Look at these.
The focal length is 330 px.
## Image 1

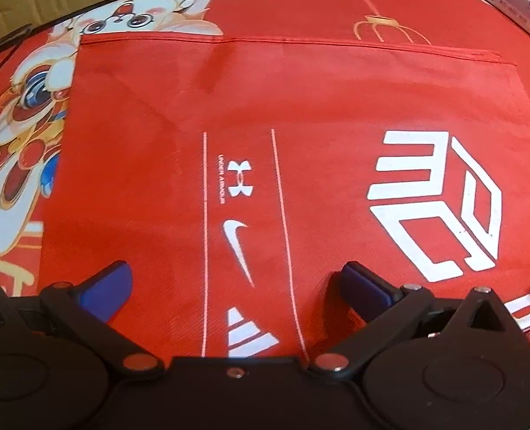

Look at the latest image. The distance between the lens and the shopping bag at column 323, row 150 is 7.5 in.
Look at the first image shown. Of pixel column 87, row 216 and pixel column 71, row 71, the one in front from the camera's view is pixel column 87, row 216.
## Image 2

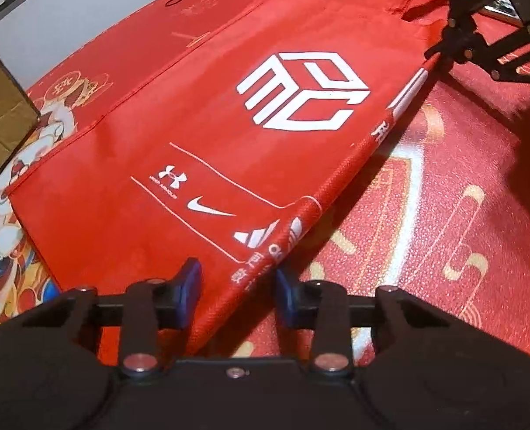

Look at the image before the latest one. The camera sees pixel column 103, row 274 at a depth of 4.5 in.
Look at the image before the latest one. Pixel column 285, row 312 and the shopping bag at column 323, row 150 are 3.8 in apart.
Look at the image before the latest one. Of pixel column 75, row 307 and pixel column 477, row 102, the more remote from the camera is pixel column 477, row 102.
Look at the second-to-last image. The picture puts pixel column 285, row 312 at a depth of 5.8 in.
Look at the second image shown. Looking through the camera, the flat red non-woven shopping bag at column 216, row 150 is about 8.3 in away.
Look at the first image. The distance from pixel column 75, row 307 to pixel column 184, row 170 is 4.4 in.
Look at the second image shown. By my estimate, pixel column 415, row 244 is 6.3 in from the camera.
